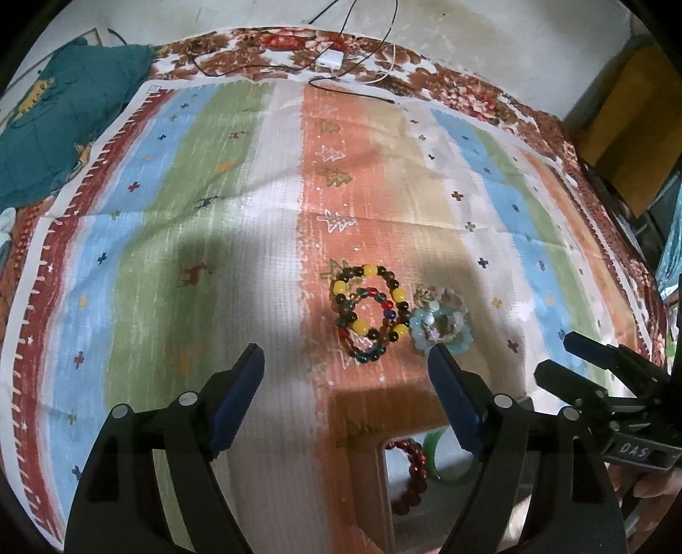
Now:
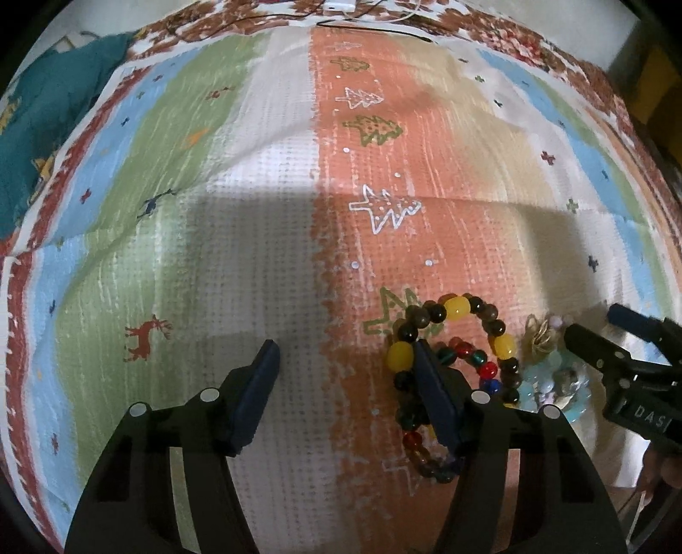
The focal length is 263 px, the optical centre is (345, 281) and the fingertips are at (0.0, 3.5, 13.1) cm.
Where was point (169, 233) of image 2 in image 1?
[218, 220]
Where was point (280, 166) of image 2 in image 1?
[281, 193]
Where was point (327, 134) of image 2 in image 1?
[308, 178]
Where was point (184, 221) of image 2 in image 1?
[227, 214]
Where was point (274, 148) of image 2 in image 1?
[278, 182]
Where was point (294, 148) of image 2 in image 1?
[289, 184]
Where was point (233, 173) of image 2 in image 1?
[256, 193]
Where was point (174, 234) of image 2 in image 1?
[221, 220]
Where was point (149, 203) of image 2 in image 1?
[204, 200]
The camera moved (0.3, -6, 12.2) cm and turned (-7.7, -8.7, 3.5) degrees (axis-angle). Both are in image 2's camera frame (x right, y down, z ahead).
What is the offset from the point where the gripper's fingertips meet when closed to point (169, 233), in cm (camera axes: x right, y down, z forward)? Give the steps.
Same point in image 1: (218, 220)
Lens distortion: too large to triangulate
Estimated depth ≈ 12.3 cm
Right of the camera ≈ -10.0 cm
Down from the camera ≈ -2.7 cm
Offset = (right, down, depth) − fingertips = (-10.0, -2.7, 12.3) − (0.0, 3.5, 13.1) = (-10.0, -6.2, -0.8) cm
Would closing now pinch that exact spot? no
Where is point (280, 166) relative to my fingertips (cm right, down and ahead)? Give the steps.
Same point in image 1: (281, 193)
Lens distortion: small
Without the rotation = (281, 193) rotated by (7.7, 8.7, -3.5) degrees = (313, 158)
Parallax in x = 313 − 280 = 33 px
Pixels from centre = 313 − 345 = -32 px
Depth = (focal length × move right − pixels from centre × move ahead) ÷ parallax = (263 × 0.3 − (-32) × 12.2) ÷ 33 = (78.9 − (-390.4)) ÷ 33 = 469.3 ÷ 33 = 14.2 cm
Right of the camera ≈ -3.9 cm
Down from the camera ≈ -6.8 cm
Offset = (right, down, depth) − fingertips = (-3.9, -6.8, 14.2) − (0.0, 3.5, 13.1) = (-3.9, -10.3, 1.1) cm
Would closing now pinch that exact spot? no
